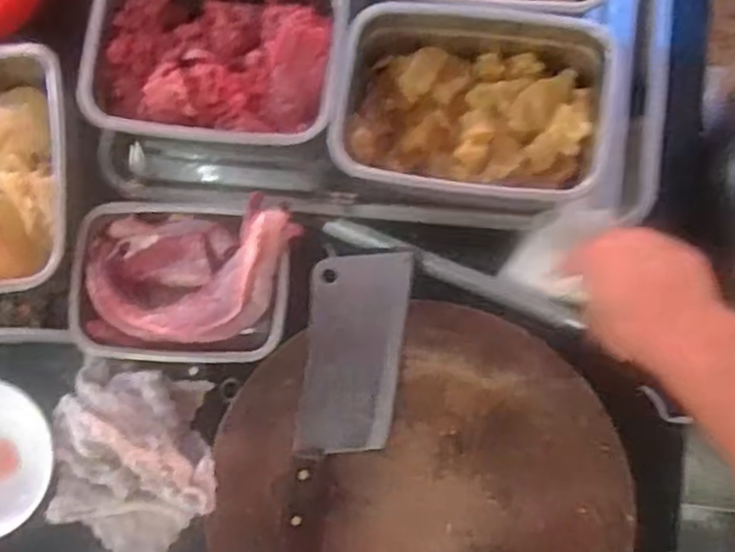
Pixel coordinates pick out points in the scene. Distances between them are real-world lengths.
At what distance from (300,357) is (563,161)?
0.883 ft

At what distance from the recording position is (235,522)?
60.0 centimetres

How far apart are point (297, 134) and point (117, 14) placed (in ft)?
0.607

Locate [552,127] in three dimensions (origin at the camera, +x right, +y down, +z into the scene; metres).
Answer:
(0.146, -0.116, 0.631)

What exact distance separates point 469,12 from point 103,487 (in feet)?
1.632

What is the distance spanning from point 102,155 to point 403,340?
323 mm

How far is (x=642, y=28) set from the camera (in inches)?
27.40

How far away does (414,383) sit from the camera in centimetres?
62.1

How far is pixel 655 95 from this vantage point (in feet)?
2.211

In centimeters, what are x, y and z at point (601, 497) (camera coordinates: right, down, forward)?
(18.0, 17.4, 58.8)

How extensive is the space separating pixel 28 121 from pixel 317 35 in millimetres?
262

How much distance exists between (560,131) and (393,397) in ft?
0.827

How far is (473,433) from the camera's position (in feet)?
2.008

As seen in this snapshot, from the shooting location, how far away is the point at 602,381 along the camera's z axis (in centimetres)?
63.1

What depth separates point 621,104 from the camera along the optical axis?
2.291 feet

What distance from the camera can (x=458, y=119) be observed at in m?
0.648

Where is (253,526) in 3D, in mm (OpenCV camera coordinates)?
(-94, 207, 597)

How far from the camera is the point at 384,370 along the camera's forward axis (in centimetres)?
62.1
